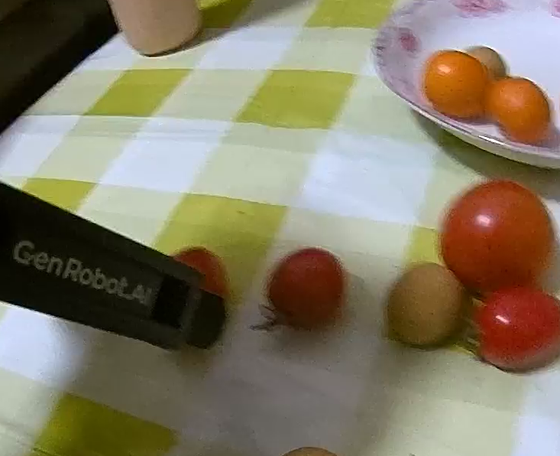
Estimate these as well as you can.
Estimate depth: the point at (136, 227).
The point at (136, 227) sits about 27.2cm away.
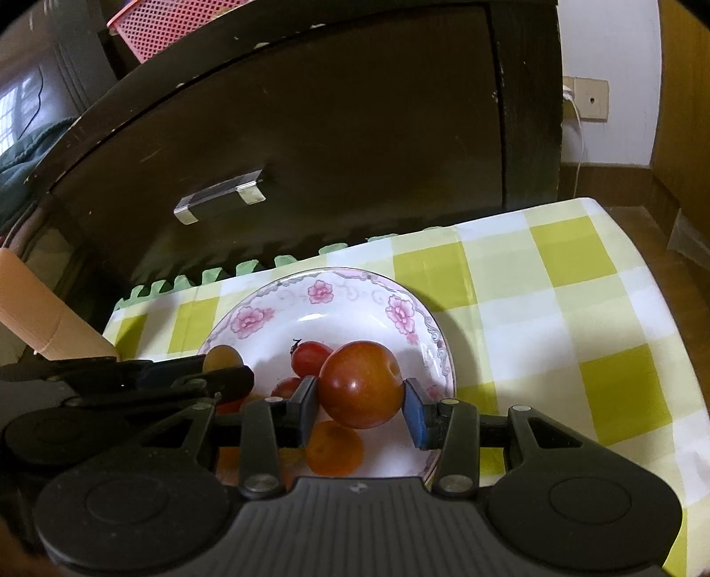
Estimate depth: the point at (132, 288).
The point at (132, 288) sits about 37.9cm away.
